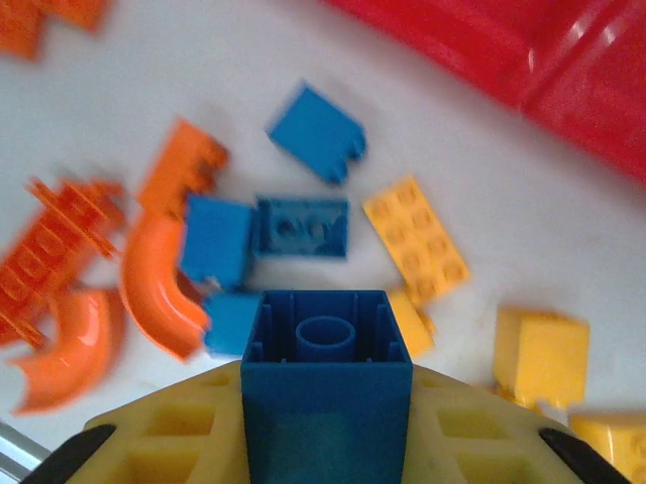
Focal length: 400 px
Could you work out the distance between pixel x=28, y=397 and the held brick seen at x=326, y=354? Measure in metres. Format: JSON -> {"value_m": 0.230}
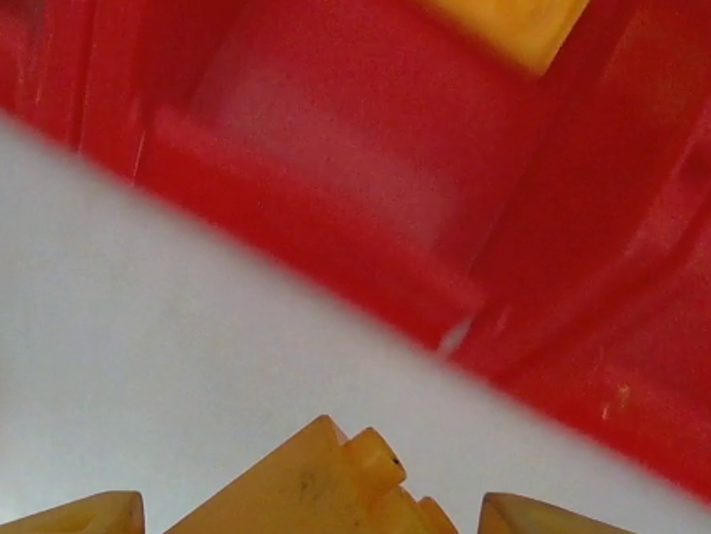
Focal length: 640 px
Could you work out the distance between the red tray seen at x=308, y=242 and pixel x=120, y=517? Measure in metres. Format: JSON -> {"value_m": 0.086}
